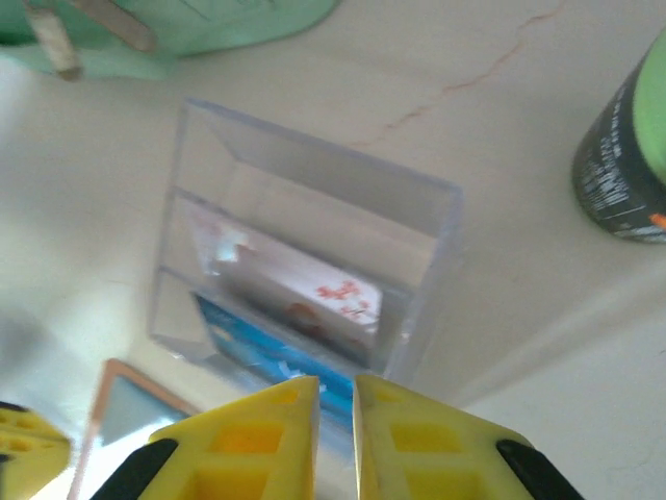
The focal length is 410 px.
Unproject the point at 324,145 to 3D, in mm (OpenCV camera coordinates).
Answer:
(-3, -49, 191)

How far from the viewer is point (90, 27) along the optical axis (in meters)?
0.16

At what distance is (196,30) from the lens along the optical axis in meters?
0.18

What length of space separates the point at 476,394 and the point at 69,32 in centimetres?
22.4

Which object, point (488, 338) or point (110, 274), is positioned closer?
point (488, 338)

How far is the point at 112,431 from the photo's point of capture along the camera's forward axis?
0.24m

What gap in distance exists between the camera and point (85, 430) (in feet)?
0.84

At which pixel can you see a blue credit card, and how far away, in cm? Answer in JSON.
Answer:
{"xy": [255, 357], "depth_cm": 17.5}

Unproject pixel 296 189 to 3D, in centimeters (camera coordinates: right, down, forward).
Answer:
(-1.7, -2.9, 19.7)

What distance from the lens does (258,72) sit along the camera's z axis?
20.5 cm

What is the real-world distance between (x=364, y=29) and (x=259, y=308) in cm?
13.3

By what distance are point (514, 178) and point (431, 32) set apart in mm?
72

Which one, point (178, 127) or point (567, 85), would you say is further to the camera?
point (178, 127)

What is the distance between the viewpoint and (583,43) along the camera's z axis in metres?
0.15

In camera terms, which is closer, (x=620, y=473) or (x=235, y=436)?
(x=235, y=436)

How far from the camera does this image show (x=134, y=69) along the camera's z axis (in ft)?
0.60

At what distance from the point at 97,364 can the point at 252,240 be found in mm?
173

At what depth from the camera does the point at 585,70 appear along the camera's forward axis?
0.15 metres
